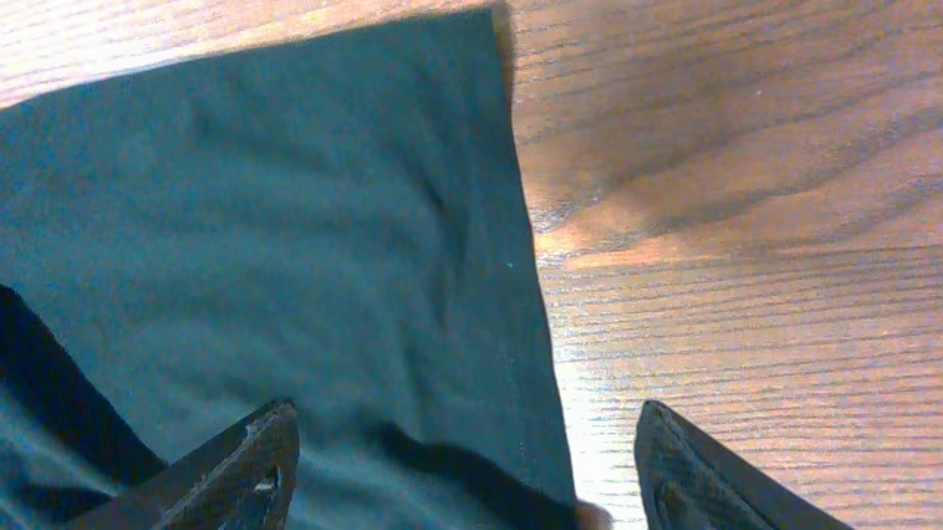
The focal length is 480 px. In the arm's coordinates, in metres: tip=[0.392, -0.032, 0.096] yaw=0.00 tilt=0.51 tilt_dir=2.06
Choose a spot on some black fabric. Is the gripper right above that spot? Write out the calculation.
Black fabric: at (267, 243)
Going straight down, the gripper lands at: (533, 352)
Offset right in the image: about -0.129 m
Offset up in the image: about 0.046 m
Image right, in the arm's axes = (cos(yaw), sin(yaw)) = (cos(0.00), sin(0.00)) = (1.000, 0.000)
Image up, in the arm's axes = (-sin(yaw), cos(yaw)) = (0.000, 1.000)
Move = offset right * image right + offset up * image up = -0.129 * (1.000, 0.000) + 0.046 * (0.000, 1.000) = (-0.129, 0.046) m
Goal = tip + move = (0.392, -0.032) + (-0.129, 0.046) = (0.263, 0.014) m
Length of the move = sqrt((-0.129)^2 + 0.046^2) = 0.137 m
Lined up (within 0.02 m)? 0.137 >= 0.02, so no
